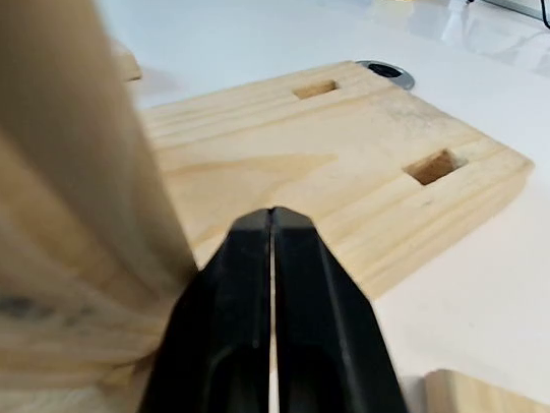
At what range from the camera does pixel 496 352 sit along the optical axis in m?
0.12

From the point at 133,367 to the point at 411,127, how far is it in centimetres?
16.7

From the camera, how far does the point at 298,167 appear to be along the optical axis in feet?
0.47

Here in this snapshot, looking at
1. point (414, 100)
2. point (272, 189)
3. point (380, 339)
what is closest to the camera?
point (380, 339)

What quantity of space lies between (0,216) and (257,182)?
90 mm

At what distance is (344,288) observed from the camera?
67 mm

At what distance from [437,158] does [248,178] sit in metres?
0.10

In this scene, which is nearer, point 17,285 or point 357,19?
point 17,285

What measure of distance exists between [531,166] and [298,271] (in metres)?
0.17

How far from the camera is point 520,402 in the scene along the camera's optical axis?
0.09 meters

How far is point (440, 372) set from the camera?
10.1 centimetres

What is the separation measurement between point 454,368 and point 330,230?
0.07 meters

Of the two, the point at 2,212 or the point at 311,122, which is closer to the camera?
the point at 2,212

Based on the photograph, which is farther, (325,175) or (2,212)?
(325,175)

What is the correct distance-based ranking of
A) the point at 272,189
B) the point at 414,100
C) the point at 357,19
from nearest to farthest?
the point at 272,189, the point at 414,100, the point at 357,19

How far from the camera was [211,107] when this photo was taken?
0.18 metres

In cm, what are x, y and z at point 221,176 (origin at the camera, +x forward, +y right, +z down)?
(14.0, -2.5, -1.4)

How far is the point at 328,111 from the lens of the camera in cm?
17.9

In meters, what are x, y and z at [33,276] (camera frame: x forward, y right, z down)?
(0.074, -0.060, 0.017)

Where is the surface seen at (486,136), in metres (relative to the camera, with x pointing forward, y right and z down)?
(0.175, 0.116, -0.038)

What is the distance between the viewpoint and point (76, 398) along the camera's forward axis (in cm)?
8.3

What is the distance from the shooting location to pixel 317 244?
7.6cm

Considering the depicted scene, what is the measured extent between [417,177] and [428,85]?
0.16 m
